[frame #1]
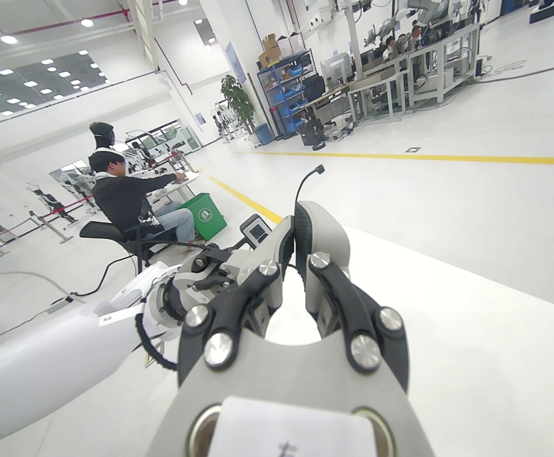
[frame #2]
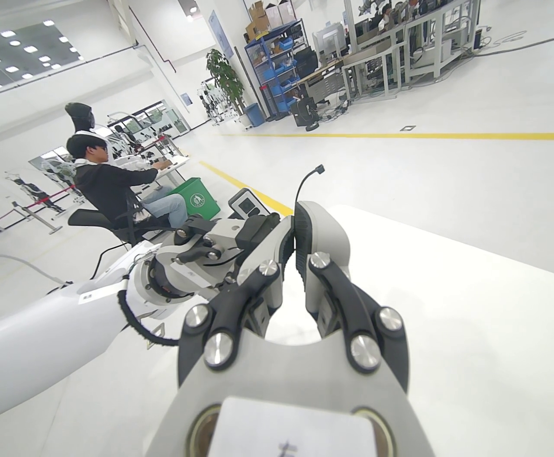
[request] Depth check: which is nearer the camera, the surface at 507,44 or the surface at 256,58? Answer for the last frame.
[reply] The surface at 507,44
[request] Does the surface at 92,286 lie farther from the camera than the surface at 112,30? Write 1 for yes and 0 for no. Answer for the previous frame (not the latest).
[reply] 0
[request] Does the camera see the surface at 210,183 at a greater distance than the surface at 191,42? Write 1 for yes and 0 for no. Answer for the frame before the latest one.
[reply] 0
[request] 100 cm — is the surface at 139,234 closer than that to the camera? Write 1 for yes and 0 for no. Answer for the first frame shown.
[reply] 0
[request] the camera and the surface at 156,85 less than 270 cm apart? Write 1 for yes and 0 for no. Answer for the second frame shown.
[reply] 0
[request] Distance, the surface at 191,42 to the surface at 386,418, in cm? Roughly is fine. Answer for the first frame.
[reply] 818 cm
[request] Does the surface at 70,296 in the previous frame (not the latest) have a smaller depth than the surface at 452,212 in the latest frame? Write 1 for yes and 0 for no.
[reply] 0
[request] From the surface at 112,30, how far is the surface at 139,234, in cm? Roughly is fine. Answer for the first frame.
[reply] 659 cm
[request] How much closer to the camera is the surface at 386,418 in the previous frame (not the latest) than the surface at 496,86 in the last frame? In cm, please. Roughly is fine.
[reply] 203 cm
